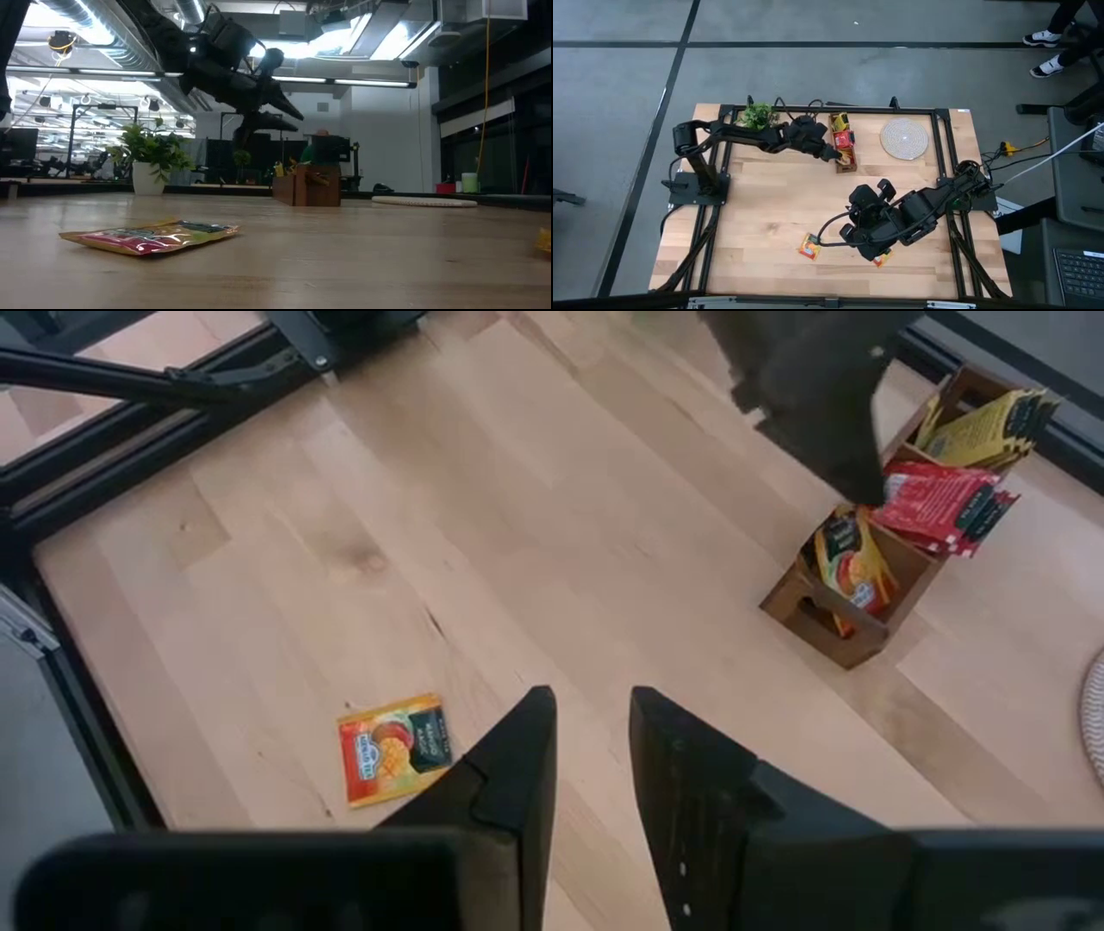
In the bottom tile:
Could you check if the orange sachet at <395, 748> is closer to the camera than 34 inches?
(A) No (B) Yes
(B)
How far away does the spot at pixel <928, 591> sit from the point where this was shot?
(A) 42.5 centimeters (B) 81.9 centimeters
(A)
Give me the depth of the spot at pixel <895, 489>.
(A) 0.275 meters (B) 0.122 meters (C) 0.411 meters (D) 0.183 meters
(C)
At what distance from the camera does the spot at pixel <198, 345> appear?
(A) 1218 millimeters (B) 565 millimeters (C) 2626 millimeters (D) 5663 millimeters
(B)
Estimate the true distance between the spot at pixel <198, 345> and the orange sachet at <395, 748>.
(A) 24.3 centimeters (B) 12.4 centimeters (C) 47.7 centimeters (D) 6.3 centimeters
(C)
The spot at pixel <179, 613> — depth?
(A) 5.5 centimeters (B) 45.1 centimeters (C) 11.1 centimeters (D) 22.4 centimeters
(B)
